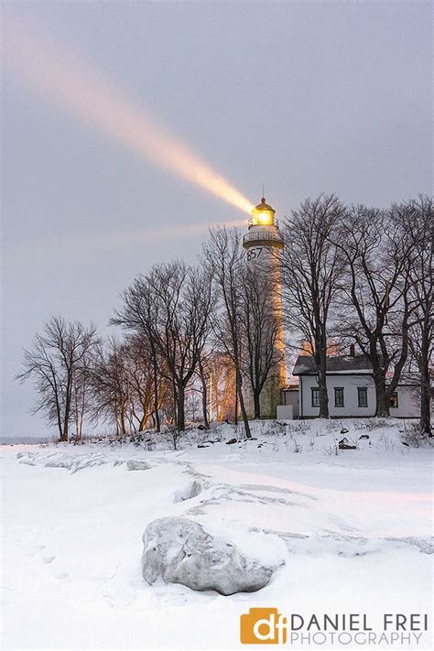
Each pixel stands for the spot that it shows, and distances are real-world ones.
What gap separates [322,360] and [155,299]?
11.9m

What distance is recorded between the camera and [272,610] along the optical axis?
529 centimetres

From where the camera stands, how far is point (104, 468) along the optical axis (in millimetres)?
15148

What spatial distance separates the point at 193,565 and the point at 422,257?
2755 centimetres

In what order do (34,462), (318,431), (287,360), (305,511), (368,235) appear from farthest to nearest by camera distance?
(287,360)
(368,235)
(318,431)
(34,462)
(305,511)

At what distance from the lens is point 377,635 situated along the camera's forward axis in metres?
4.84

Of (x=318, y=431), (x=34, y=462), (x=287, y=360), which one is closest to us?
(x=34, y=462)

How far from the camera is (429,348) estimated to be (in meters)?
28.3

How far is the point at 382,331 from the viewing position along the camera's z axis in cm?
3422

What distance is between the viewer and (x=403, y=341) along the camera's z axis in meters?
28.7

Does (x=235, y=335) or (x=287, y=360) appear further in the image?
(x=287, y=360)

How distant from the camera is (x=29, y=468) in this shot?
63.6 ft

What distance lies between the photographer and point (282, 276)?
3684 centimetres

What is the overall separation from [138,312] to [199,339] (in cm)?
446

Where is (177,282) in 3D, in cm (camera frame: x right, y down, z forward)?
(-264, -285, 4047)

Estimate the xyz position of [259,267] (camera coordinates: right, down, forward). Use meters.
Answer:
(3.04, -4.11, 43.56)

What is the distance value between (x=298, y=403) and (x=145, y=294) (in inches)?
592

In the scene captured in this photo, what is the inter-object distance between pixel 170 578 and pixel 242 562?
77cm

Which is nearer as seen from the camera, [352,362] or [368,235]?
[368,235]

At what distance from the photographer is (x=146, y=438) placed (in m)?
33.0

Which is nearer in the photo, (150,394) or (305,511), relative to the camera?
(305,511)

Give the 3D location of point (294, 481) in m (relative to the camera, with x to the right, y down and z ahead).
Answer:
(1.47, 2.95, 11.57)

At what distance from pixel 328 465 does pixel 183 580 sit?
34.5 feet
